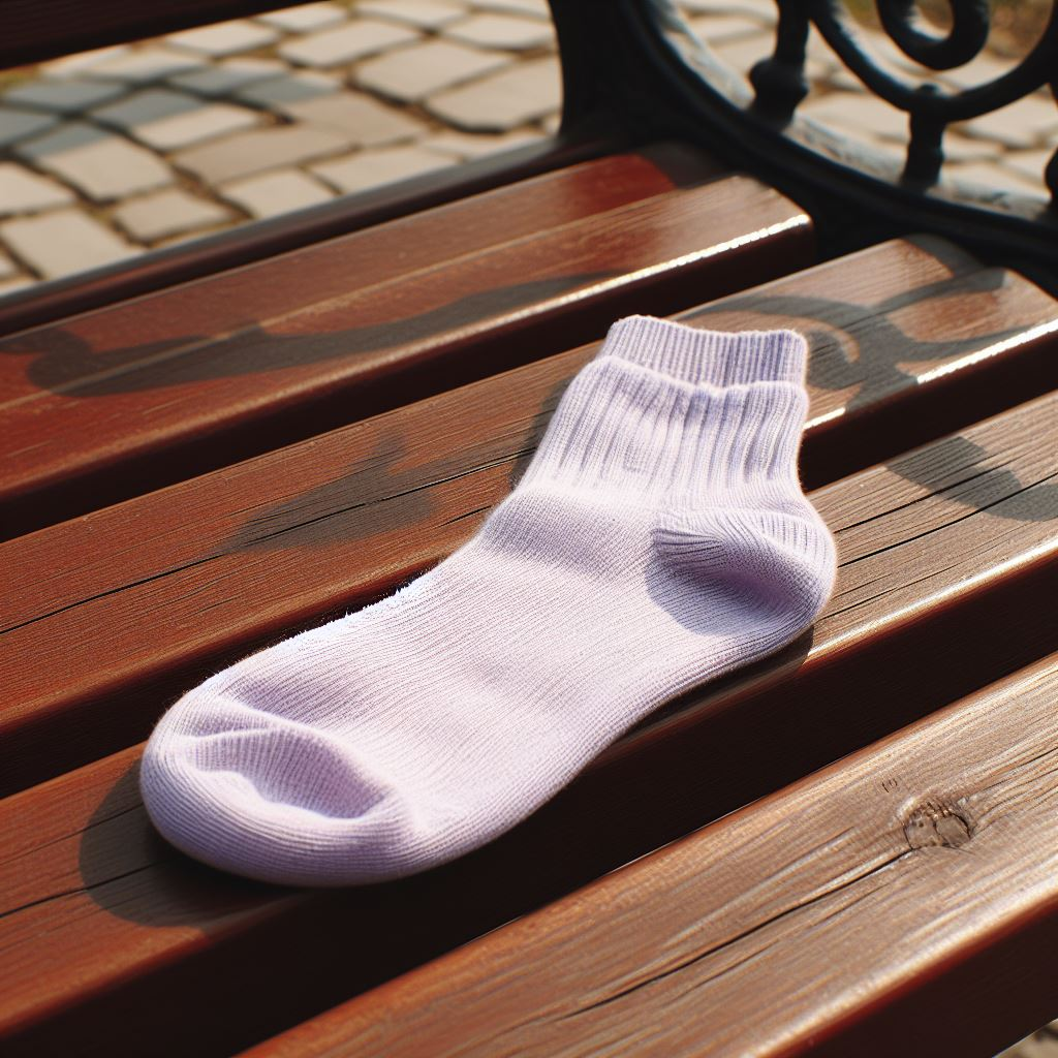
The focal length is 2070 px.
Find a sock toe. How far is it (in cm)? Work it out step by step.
Position in the image: (271, 798)
Edges: (146, 749), (406, 846)
Span in pixels = √((406 − 146)² + (846 − 749)²) = 278 px
Physical span ≈ 6.7 cm
Depth = focal length × physical span / span in pixels = 2070 × 6.7 / 278 = 49.9 cm
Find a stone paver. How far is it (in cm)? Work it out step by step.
Position in the image: (259, 152)
Edges: (179, 165), (348, 137)
Span in pixels = √((348 − 179)² + (165 − 137)²) = 171 px
Physical span ≈ 11.0 cm
Depth = focal length × physical span / span in pixels = 2070 × 11.0 / 171 = 133.2 cm
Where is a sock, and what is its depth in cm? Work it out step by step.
Position in the image: (517, 628)
Edges: (193, 856), (802, 416)
Span in pixels = √((802 − 193)² + (856 − 416)²) = 751 px
Physical span ≈ 20.0 cm
Depth = focal length × physical span / span in pixels = 2070 × 20.0 / 751 = 55.1 cm
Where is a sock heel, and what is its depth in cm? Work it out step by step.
Position in the image: (751, 559)
Edges: (654, 537), (834, 576)
Span in pixels = √((834 − 654)² + (576 − 537)²) = 184 px
Physical span ≈ 5.2 cm
Depth = focal length × physical span / span in pixels = 2070 × 5.2 / 184 = 58.5 cm
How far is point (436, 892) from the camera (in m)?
0.514
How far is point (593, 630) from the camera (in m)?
0.560
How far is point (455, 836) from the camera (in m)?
0.498
